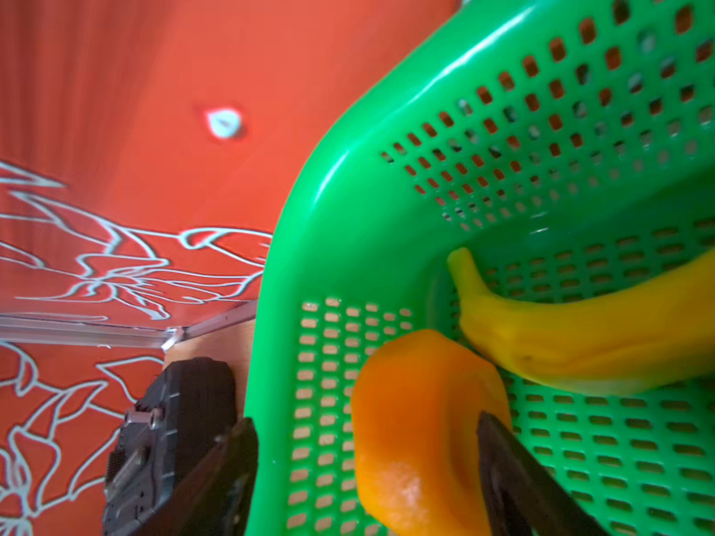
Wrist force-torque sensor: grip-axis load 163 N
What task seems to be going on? Handling items in a basket
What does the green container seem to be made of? It seems to be made of plastic.
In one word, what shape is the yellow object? Curved
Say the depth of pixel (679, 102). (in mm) 90
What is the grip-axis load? 163 N
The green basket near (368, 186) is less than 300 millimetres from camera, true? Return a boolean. true
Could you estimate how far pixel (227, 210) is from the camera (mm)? 218
